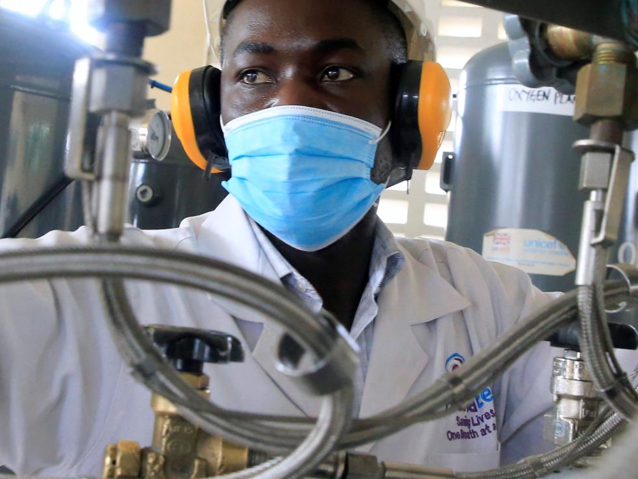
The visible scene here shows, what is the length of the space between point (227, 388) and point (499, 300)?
41 cm

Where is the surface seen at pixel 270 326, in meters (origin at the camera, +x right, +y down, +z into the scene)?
(-0.02, 0.04, 0.47)

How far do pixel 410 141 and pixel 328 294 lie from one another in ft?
0.69

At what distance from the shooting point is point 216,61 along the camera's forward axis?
1295 mm

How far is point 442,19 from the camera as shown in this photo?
106 inches

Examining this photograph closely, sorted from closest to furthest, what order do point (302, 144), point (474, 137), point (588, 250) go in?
1. point (588, 250)
2. point (302, 144)
3. point (474, 137)

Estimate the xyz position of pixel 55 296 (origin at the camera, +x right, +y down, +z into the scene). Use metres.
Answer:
(-0.25, 0.05, 0.92)

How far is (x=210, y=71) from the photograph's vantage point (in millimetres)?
1037

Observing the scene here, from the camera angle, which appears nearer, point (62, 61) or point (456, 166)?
point (62, 61)

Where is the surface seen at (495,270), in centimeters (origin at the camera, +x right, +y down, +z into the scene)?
(22, 4, 128)

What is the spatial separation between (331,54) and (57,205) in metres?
0.54

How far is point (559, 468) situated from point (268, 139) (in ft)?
1.44

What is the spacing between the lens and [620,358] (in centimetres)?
105

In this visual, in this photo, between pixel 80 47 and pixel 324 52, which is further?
pixel 80 47

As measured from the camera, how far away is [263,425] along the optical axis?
482mm

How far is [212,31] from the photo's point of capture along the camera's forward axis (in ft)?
4.14

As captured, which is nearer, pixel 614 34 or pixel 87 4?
pixel 87 4

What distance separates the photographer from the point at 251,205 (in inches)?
39.1

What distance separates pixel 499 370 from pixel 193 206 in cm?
118

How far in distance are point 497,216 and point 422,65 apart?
66 centimetres

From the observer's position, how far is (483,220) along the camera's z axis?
166cm

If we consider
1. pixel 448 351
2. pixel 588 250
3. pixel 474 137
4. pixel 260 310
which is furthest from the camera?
pixel 474 137

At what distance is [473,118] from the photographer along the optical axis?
1.69 meters
